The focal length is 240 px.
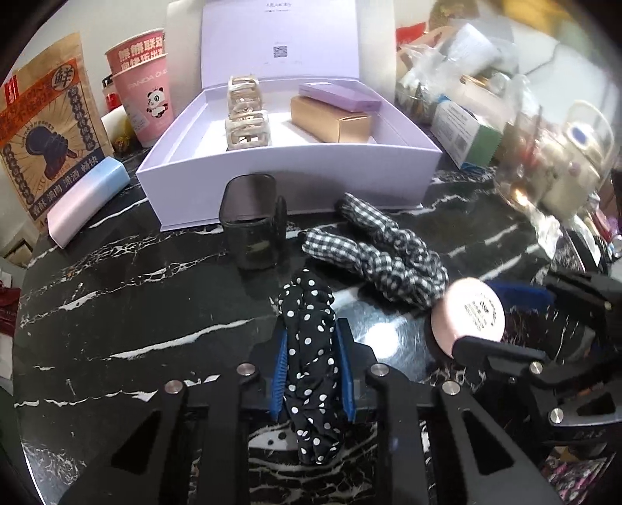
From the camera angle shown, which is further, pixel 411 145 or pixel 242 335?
pixel 411 145

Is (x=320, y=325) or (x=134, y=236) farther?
(x=134, y=236)

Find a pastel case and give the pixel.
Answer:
(89, 196)

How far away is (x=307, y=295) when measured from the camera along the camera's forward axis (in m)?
0.118

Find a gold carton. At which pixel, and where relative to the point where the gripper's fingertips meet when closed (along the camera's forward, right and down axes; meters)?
(331,118), offset (0.080, 0.022, -0.182)

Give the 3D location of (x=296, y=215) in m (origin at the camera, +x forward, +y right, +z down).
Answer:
(0.182, -0.010, -0.037)

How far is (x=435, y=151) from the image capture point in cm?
14.4

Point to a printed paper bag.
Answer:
(46, 128)

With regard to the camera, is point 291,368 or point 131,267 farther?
point 131,267

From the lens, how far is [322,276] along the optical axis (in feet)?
0.498

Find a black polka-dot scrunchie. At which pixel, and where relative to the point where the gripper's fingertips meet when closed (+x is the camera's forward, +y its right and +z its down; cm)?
[308,349], offset (-3.0, 0.0, 0.4)

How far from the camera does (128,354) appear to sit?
0.370 ft

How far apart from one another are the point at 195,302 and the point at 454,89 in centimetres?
40.7

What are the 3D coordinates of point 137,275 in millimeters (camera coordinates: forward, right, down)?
(147, -131, 10)

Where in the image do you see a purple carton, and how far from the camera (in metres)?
[340,95], 0.208 metres

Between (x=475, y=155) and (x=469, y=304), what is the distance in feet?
0.714

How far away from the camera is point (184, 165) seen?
0.130 meters

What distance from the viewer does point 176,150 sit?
0.607 feet

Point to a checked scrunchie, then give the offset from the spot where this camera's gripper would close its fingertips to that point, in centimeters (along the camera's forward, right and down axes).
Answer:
[390, 245], offset (1.1, 5.0, -4.6)

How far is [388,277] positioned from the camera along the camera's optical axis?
0.127 meters

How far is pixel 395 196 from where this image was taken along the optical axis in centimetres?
17.9

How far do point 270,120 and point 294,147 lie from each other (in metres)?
0.199

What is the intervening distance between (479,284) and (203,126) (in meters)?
0.343
